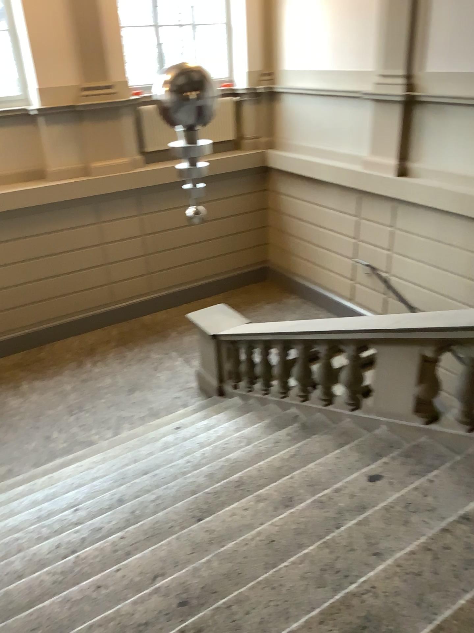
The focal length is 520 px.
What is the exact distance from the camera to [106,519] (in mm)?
3373

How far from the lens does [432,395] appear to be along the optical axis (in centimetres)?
327

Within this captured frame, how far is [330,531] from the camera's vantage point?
2.54 m

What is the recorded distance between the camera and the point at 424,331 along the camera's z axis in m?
3.10

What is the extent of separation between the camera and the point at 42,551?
3166mm

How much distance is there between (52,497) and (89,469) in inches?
18.2

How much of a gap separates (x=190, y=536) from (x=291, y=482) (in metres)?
0.70

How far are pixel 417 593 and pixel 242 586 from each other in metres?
0.75

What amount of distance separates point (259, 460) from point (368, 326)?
1208 millimetres

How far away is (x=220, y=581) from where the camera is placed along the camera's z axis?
8.00ft

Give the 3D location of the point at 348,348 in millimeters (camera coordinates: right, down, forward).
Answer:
(838, 291, 3920)

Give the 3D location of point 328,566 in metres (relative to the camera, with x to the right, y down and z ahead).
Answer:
(0.41, 1.12, 2.30)

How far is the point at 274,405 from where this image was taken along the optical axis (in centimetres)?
486

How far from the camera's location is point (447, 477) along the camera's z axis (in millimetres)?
2789

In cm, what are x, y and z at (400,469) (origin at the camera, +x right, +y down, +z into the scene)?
(94, 91, 300)

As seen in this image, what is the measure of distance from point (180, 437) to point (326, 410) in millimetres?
1340

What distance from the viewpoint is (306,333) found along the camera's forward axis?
390cm
